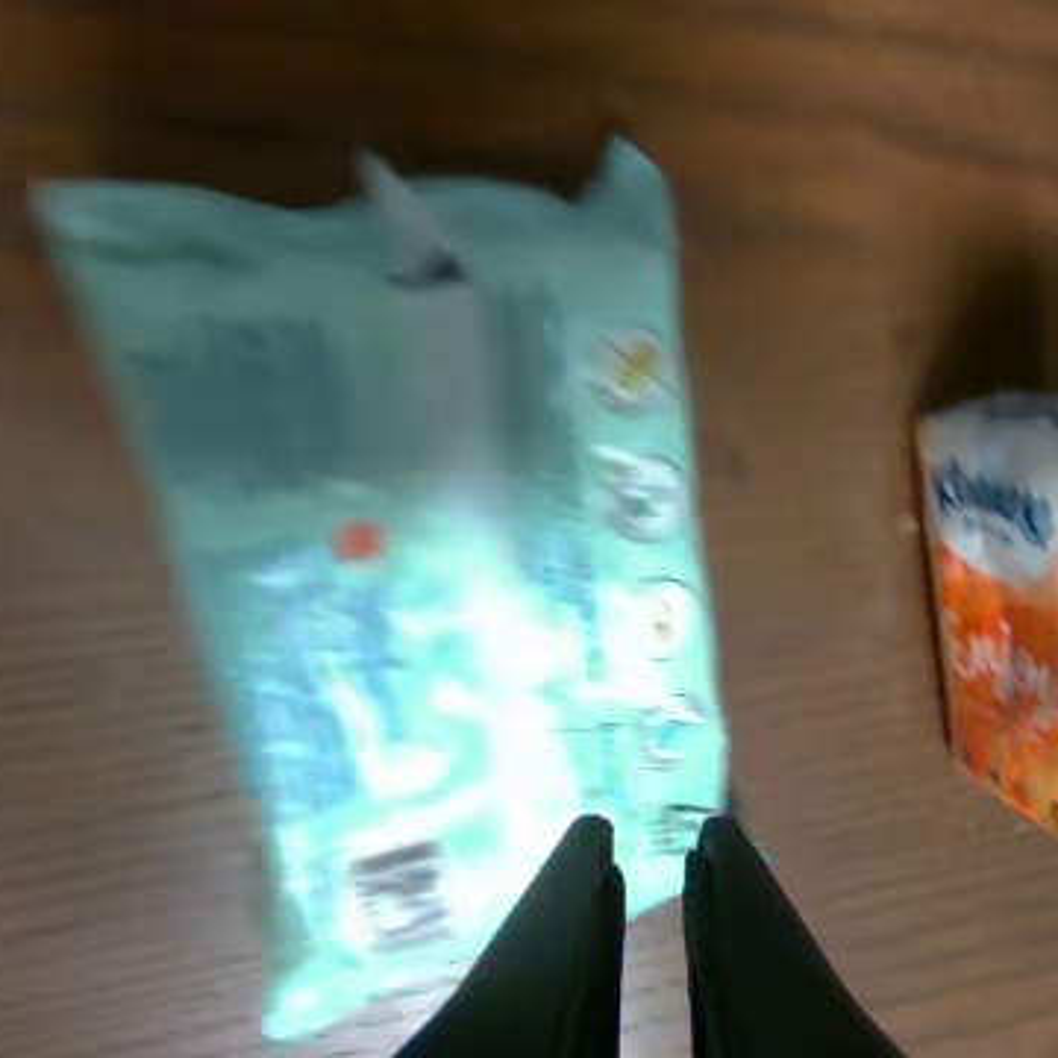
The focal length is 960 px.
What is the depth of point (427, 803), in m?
0.137
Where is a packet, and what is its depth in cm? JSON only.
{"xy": [392, 362], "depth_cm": 12.5}
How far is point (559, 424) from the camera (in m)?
0.133
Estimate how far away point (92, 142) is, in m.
0.131
